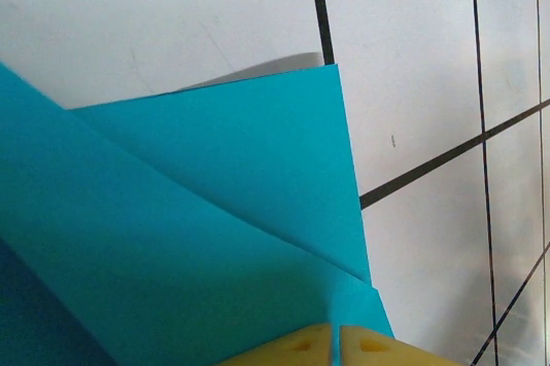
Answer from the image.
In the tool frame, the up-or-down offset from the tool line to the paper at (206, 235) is 3.5 centimeters up.
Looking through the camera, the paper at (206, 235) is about 7.1 centimeters away.
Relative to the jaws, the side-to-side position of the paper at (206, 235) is 2.2 centimeters left.
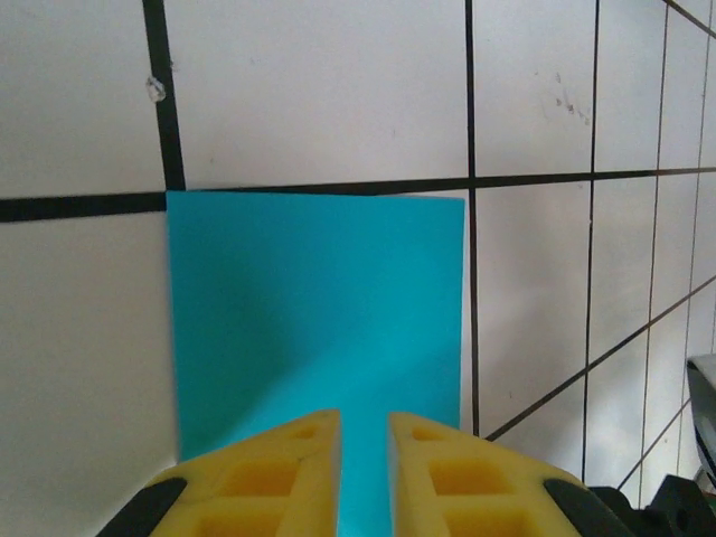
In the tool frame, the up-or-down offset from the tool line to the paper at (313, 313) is 1.2 centimeters up.
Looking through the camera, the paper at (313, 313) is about 11.3 centimeters away.
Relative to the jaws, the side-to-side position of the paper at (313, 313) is 1.2 centimeters left.
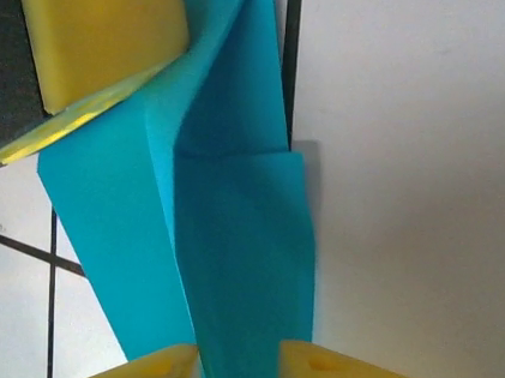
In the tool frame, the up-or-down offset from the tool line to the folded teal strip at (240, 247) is 1.0 centimeters up.
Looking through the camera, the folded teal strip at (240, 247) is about 11.4 centimeters away.
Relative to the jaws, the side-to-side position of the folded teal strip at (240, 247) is 0.1 centimeters right.
